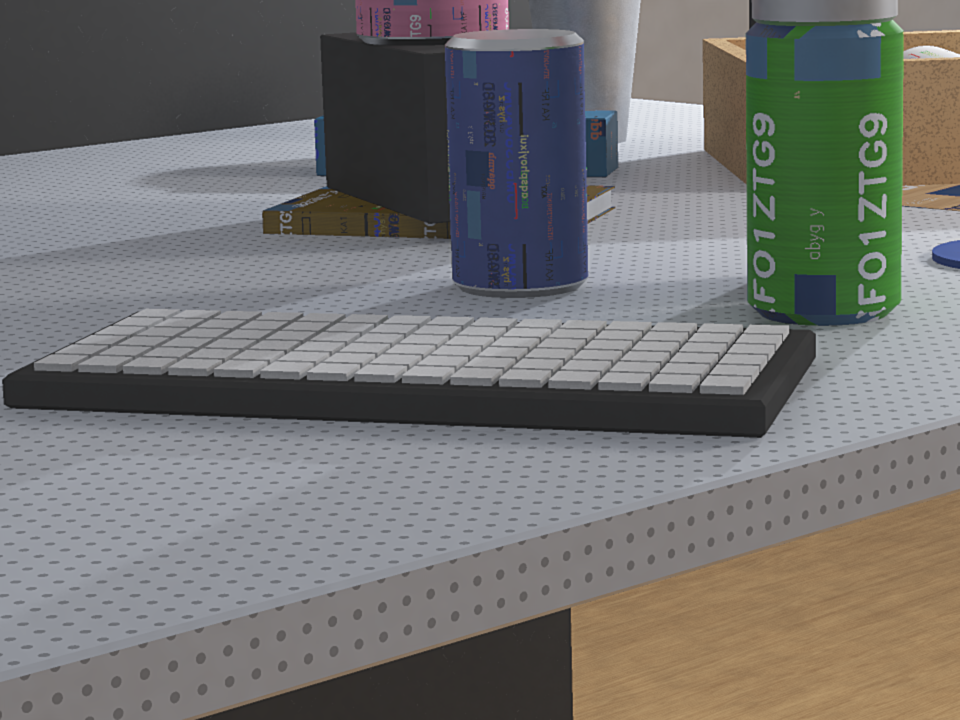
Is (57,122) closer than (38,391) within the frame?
No

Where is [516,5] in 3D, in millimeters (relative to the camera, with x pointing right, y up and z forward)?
(30, 295, 2020)

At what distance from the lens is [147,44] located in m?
1.796

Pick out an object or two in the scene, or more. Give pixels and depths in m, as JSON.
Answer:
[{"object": "jar", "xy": [824, 160], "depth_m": 1.045}, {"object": "keyboard", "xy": [427, 371], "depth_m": 0.921}]

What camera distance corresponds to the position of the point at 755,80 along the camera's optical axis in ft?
3.472

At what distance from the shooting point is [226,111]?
185.0 centimetres

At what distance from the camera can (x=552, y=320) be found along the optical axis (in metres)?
1.009

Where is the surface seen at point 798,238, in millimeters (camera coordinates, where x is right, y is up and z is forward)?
(139, 53, 1055)

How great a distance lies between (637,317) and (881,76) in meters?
0.154

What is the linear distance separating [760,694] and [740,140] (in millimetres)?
1613

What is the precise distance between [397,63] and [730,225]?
205 mm

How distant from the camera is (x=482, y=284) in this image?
115.0 cm

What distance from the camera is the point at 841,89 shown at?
1.038 metres

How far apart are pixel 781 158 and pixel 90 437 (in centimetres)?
33.4

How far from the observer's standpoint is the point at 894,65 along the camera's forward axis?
1.050 meters

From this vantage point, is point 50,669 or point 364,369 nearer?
point 50,669

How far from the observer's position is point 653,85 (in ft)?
18.513

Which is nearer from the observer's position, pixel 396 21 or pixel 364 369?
pixel 364 369
